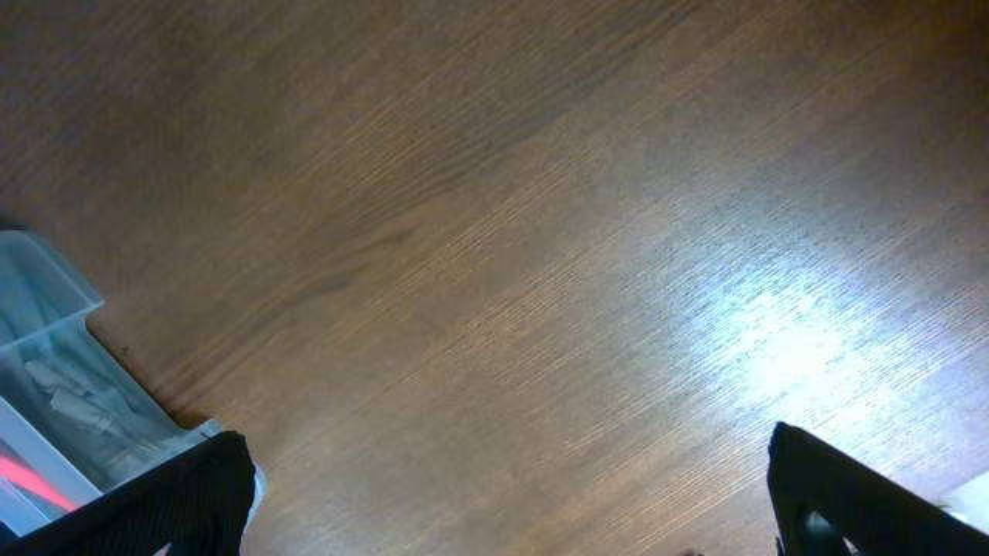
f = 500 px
tool tip to the container at (45, 355) along axis (centimetres)	20
the container at (45, 355) left-right offset (centimetres)	left by 29
